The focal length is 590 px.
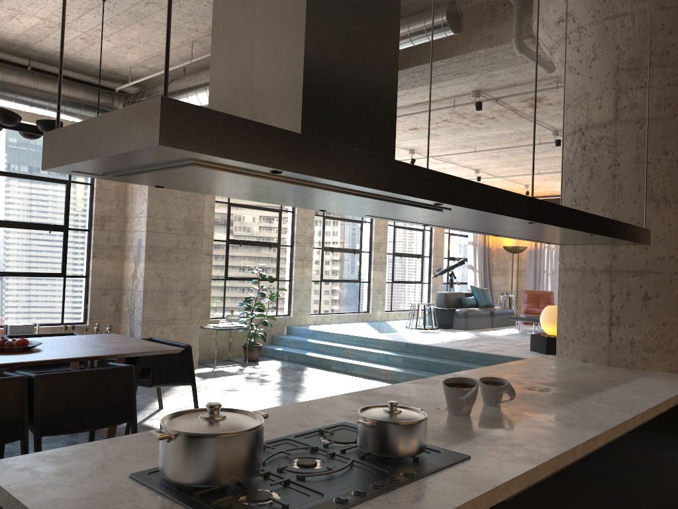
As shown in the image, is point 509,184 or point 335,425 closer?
point 335,425

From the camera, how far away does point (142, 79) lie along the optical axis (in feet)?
22.1

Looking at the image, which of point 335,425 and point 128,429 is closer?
point 335,425

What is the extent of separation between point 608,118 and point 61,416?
406 cm

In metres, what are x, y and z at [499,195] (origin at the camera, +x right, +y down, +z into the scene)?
(0.55, -0.20, 2.01)

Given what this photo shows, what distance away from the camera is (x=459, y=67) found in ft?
17.0

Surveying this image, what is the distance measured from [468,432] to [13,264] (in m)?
6.89

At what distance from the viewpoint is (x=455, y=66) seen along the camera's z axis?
5.17 meters

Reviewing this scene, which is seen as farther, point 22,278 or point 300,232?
point 300,232

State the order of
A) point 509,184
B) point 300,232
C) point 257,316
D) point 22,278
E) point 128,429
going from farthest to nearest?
point 509,184
point 300,232
point 257,316
point 22,278
point 128,429

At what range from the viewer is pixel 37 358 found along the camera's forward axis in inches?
168

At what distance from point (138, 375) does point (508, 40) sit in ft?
13.6

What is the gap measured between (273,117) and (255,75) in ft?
0.49

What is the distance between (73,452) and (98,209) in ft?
22.6

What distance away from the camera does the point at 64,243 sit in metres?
7.68

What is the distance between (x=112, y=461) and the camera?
158cm

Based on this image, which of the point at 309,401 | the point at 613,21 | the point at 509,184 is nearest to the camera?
the point at 309,401

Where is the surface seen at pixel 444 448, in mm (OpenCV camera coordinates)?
(327, 601, 1821)

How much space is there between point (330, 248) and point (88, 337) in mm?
6341

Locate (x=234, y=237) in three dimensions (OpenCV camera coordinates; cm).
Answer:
(-174, -28, 972)

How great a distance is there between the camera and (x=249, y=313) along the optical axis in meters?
9.98

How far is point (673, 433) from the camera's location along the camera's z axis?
2816mm

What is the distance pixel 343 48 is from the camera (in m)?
1.53
